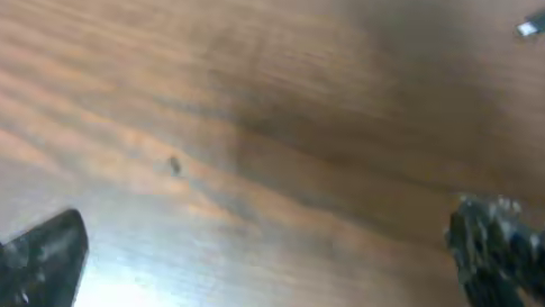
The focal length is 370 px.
With respect to the gripper tips, the lateral displacement of the light-tipped plug seen at x=542, y=23 is 17.3 centimetres to the right.
The fingertips would draw level with the light-tipped plug seen at x=542, y=23 after a forward move of 15.1 centimetres.
In the eye-in-hand camera, the up/down gap between the gripper's aim and the light-tipped plug seen at x=542, y=23 is 2.7 centimetres up.
